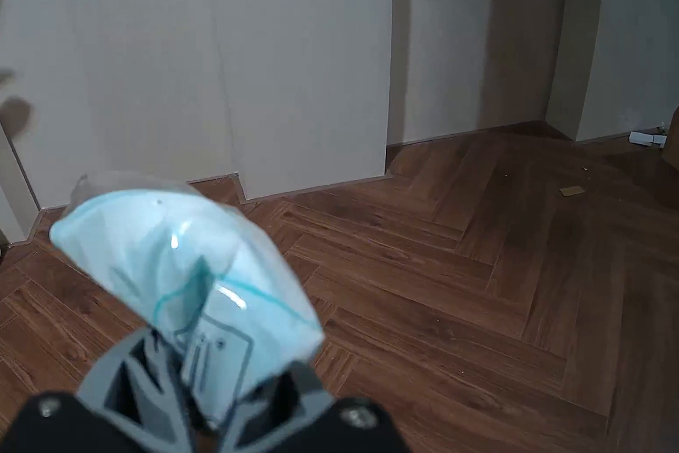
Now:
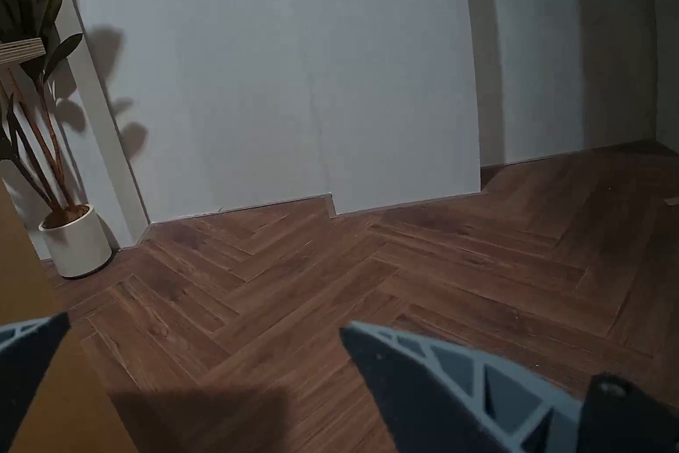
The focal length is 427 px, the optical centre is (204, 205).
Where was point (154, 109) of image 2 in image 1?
[39, 80]
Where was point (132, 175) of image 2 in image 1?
[16, 157]
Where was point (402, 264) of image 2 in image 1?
[321, 259]
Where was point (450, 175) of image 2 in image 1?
[357, 161]
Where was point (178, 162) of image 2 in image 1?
[71, 142]
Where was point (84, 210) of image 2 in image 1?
out of view
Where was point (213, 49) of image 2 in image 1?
[110, 16]
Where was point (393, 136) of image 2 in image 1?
[307, 122]
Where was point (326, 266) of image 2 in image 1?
hidden
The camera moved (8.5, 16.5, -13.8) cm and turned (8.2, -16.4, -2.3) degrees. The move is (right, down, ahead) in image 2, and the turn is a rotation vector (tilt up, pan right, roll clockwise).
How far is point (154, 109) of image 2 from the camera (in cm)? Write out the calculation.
Match in image 1: (39, 80)
Lens distortion: small
With the camera's turn undone = (39, 80) rotated by (-8.2, 16.4, 2.3) degrees = (175, 146)
Parallax in y = 146 - 109 = 37 px
Pixels from centre = 146 - 205 = -59 px
Depth = (focal length × move down - pixels from centre × move ahead) / parallax = (427 × 16.5 - (-59) × (-13.8)) / 37 = (7045.5 - 814.2) / 37 = 6231.3 / 37 = 168.4 cm
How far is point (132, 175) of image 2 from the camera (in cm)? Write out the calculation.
Match in image 1: (16, 157)
Lens distortion: small
With the camera's turn undone = (16, 157) rotated by (-8.2, 16.4, 2.3) degrees = (150, 215)
Parallax in y = 215 - 175 = 40 px
Pixels from centre = 215 - 205 = 10 px
Depth = (focal length × move down - pixels from centre × move ahead) / parallax = (427 × 16.5 - 10 × (-13.8)) / 40 = (7045.5 - (-138)) / 40 = 7183.5 / 40 = 179.6 cm
